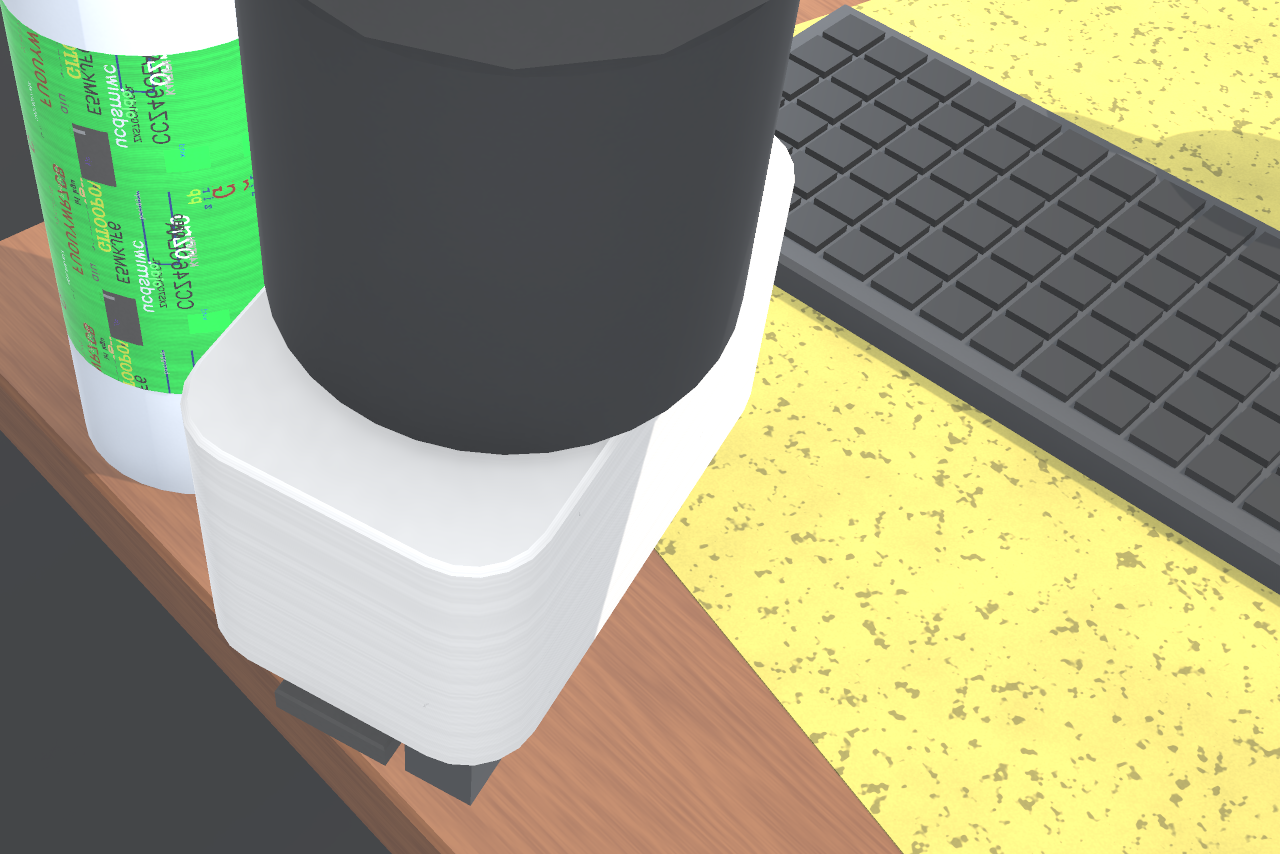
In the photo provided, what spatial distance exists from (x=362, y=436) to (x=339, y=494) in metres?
0.010

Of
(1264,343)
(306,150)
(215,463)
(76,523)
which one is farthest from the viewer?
(76,523)

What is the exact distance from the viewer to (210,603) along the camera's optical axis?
55.3 cm

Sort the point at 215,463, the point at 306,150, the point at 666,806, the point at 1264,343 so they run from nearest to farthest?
the point at 306,150, the point at 215,463, the point at 666,806, the point at 1264,343

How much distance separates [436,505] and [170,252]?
259 mm

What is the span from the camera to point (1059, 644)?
21.86 inches

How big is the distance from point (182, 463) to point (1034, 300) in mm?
262

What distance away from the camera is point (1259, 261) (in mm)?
649

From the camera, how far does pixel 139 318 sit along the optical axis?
0.532 metres

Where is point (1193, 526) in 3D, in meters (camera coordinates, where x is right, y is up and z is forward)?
(0.158, -0.028, 0.579)

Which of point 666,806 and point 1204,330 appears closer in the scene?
point 666,806

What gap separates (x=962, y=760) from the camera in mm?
526

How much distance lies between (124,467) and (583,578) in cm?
30.7

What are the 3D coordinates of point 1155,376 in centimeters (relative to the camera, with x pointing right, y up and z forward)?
(15.4, 1.5, 60.8)

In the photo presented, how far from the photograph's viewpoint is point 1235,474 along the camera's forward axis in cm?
58.1

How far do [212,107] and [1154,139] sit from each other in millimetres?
368

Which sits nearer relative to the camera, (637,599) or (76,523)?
(637,599)

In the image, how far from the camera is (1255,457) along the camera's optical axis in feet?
1.929

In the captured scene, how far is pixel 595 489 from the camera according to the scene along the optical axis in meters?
0.288

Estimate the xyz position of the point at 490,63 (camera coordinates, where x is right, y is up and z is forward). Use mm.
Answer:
(-16, 39, 220)

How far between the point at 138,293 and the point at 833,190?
0.241 meters

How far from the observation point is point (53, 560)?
87.7 centimetres

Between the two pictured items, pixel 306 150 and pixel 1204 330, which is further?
pixel 1204 330
